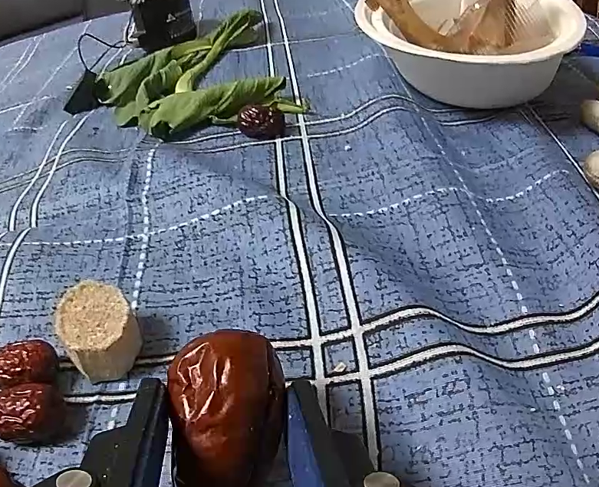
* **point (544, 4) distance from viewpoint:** 24.1 cm
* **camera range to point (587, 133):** 23.6 cm
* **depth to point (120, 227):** 21.3 cm
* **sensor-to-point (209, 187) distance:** 21.2 cm
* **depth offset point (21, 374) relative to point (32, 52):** -35.1 cm
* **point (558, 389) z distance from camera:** 13.6 cm
